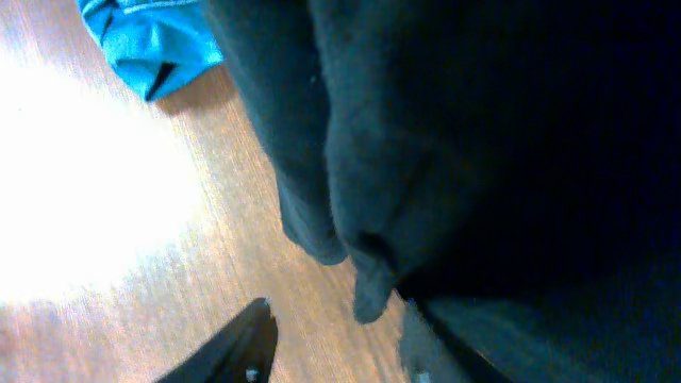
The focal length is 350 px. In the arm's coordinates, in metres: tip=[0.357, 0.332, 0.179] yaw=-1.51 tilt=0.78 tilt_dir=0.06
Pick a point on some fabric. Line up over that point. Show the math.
Fabric: at (152, 36)
Going straight down, the gripper lands at: (339, 318)
Error right in the picture ≈ -0.164 m
Error up in the picture ≈ 0.230 m
Picture right, in the arm's axes = (cos(yaw), sin(yaw)) = (cos(-1.51), sin(-1.51)) = (0.061, -0.998)
Picture up, in the arm's axes = (-sin(yaw), cos(yaw)) = (0.998, 0.061)
Move = error right * picture right + error up * picture up = -0.164 * (0.061, -0.998) + 0.230 * (0.998, 0.061) = (0.220, 0.178) m
Target = tip + move = (0.357, 0.332) + (0.220, 0.178) = (0.577, 0.510) m
Length of the move = sqrt(0.220^2 + 0.178^2) = 0.283 m
Lined up already (within 0.02 m)? 0.283 >= 0.02, so no
